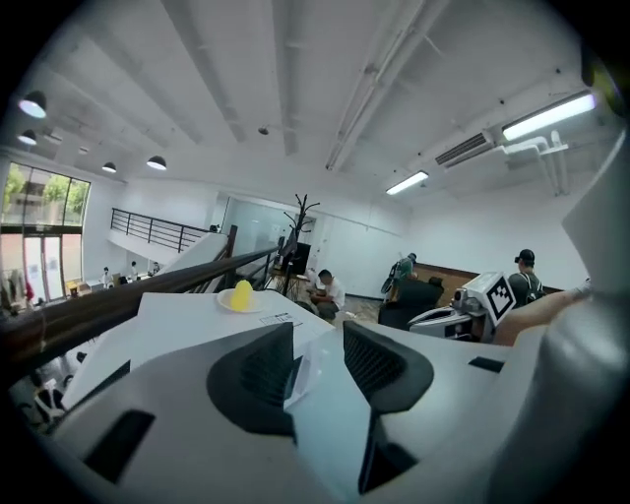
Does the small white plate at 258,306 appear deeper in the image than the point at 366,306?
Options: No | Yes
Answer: No
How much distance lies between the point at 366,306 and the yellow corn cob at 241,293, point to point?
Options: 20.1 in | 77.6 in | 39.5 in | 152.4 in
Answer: 152.4 in
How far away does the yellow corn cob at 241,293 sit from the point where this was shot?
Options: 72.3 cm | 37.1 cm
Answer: 37.1 cm
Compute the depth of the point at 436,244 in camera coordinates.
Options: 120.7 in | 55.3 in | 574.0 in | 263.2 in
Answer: 120.7 in
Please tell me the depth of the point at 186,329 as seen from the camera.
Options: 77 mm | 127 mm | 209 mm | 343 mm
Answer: 209 mm
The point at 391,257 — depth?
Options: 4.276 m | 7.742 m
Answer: 4.276 m
